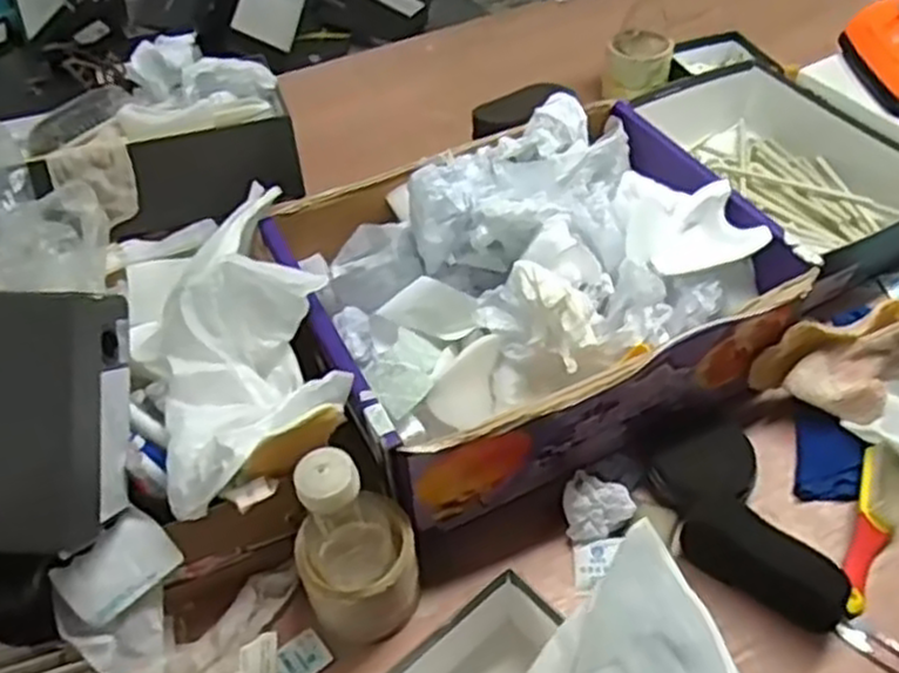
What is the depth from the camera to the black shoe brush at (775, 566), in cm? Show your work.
Edges: (690, 513), (846, 614)
Physical size across the view ≈ 14.6 cm
Apparent size = sqrt((846 - 690)^2 + (614 - 513)^2) = 186 px
Focal length ≈ 840 px
Depth = focal length * physical size / apparent size = 840 * 14.6 / 186 = 65.9 cm
